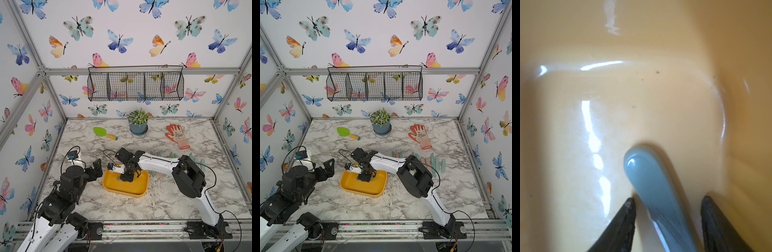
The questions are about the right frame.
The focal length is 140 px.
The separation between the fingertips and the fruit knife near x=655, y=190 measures 1.4 cm.
